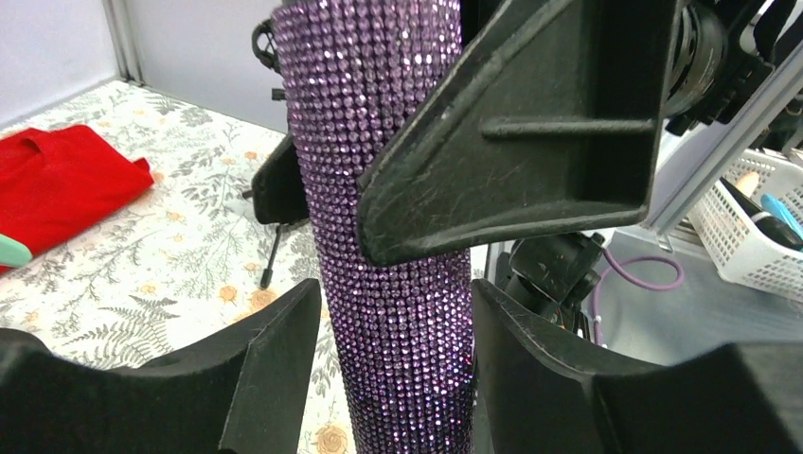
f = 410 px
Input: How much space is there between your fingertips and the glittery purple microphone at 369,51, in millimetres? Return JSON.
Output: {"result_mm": 89}
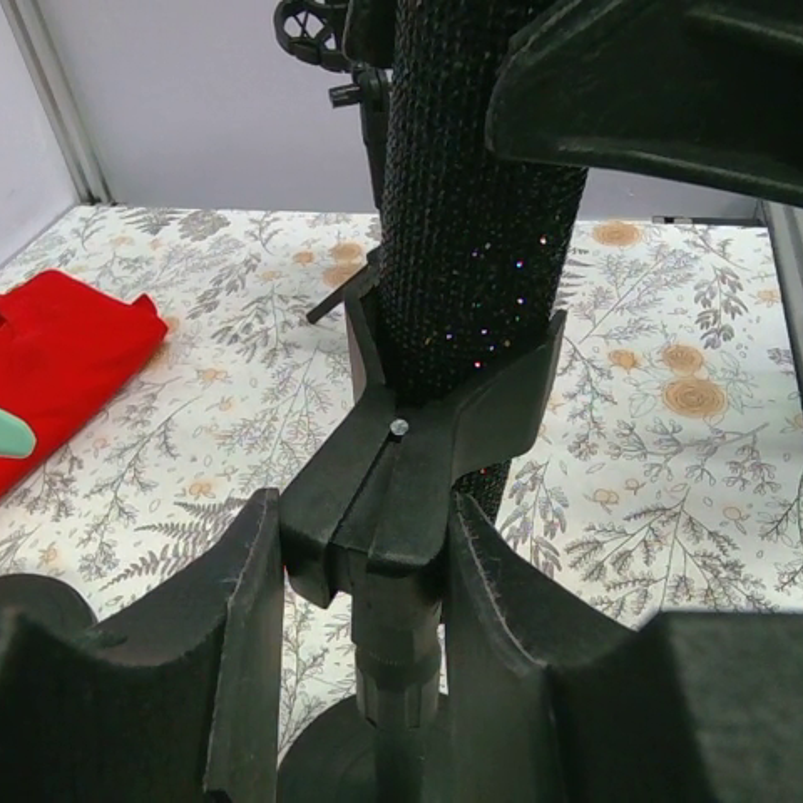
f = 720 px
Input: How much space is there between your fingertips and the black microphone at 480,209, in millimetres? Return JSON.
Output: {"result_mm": 61}
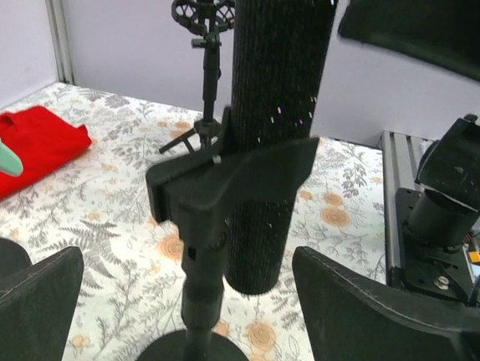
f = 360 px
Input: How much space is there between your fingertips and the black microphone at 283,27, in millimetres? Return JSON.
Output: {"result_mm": 93}
